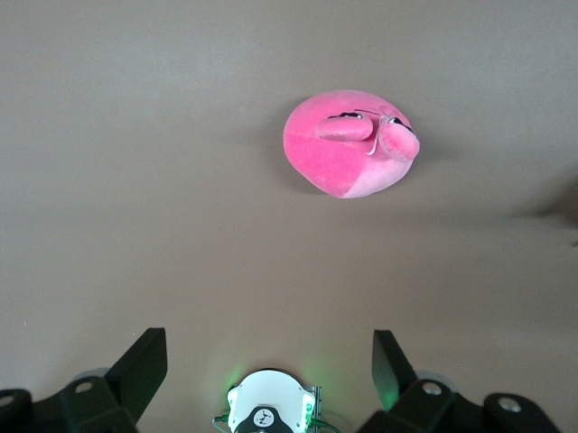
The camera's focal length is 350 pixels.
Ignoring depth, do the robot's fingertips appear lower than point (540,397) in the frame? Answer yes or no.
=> No
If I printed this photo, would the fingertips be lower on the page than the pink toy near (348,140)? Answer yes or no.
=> Yes
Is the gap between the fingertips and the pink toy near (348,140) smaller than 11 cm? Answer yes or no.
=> No
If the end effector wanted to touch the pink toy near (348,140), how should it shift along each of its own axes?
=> Right by 7.2 cm, up by 13.1 cm, forward by 23.6 cm
